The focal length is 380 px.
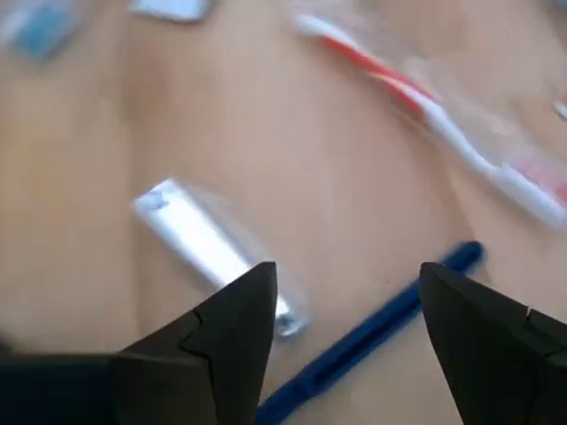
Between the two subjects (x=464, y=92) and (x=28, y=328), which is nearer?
(x=28, y=328)

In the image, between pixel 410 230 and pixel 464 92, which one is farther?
pixel 464 92

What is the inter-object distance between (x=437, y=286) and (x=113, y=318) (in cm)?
12.0

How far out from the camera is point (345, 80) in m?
0.192

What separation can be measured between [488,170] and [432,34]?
9.2 centimetres

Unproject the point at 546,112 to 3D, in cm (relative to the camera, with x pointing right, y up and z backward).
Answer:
(13.2, 5.0, -18.1)

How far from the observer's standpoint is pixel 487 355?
6.9 cm

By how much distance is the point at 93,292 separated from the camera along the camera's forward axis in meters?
0.154

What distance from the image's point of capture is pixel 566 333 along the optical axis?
0.195 ft

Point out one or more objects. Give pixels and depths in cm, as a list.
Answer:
- blue razor [378,340]: 13.7 cm
- silver nail clipper [209,246]: 14.8 cm

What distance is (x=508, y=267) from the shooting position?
0.494 feet

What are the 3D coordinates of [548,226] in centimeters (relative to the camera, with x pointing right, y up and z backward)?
(11.6, -0.6, -15.7)

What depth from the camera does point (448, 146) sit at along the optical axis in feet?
0.573

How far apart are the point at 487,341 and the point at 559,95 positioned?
17.8 centimetres

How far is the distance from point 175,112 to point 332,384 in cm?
13.9

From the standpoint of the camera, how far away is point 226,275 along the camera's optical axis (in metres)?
0.144

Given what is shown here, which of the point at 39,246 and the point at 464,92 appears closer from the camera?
the point at 39,246

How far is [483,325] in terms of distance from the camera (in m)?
0.070
